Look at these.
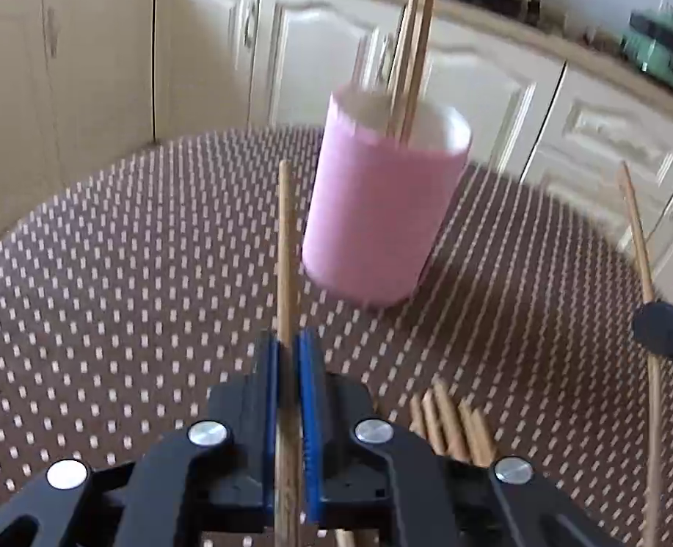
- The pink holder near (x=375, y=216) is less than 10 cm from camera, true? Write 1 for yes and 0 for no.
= 0
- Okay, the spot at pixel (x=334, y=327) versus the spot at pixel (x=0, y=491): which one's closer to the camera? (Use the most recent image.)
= spot at pixel (x=0, y=491)
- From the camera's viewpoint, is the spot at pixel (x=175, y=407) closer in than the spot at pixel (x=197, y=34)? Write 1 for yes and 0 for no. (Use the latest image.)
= 1
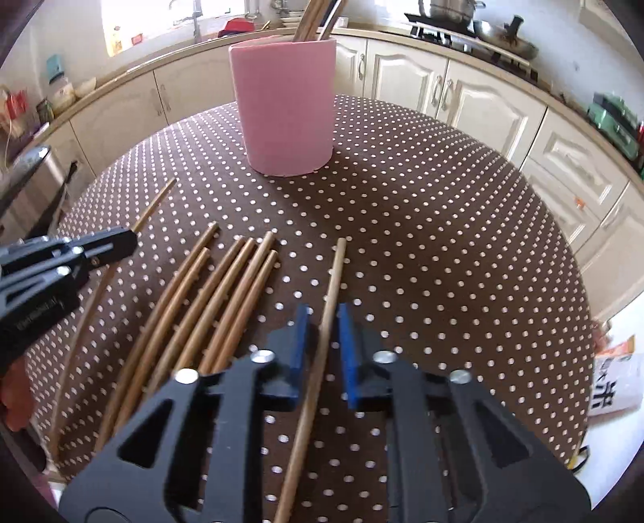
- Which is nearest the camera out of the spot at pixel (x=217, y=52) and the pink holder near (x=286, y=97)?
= pink holder near (x=286, y=97)
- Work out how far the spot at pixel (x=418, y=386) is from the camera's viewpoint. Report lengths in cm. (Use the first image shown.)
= 24.9
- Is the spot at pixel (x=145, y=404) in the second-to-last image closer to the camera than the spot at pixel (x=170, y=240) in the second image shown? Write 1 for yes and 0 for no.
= 0
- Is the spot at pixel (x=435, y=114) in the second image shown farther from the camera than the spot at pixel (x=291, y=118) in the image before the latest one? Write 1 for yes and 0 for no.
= 0
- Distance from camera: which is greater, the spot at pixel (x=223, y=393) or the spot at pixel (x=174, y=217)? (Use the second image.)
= spot at pixel (x=174, y=217)
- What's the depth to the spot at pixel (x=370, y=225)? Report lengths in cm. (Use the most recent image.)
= 16.7
